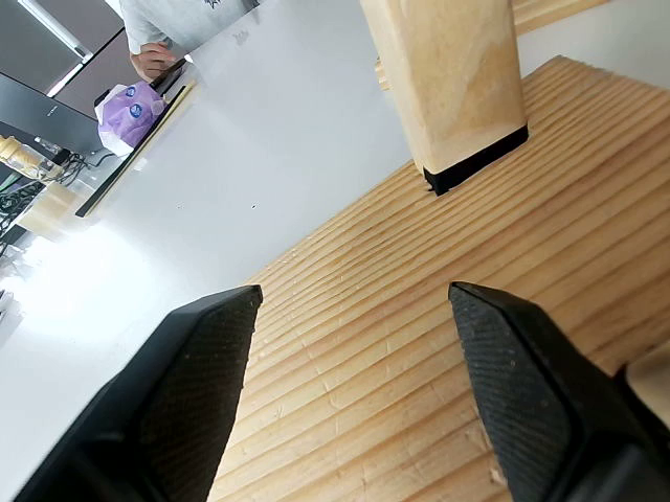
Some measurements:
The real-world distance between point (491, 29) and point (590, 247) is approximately 3 inches.
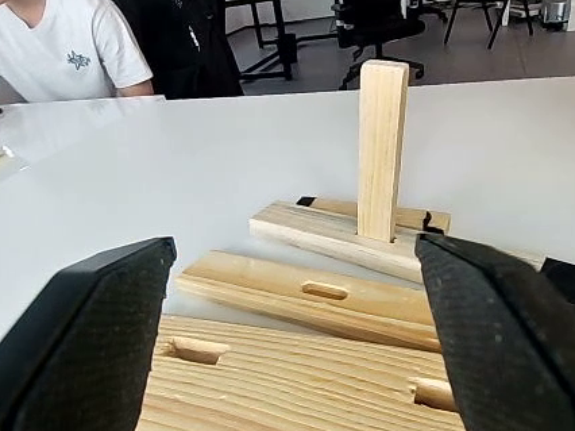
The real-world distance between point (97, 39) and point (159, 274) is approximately 42 inches.
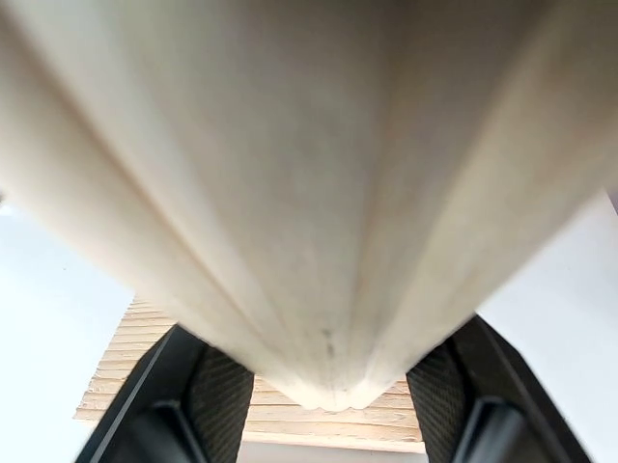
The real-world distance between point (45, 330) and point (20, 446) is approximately 4 inches.
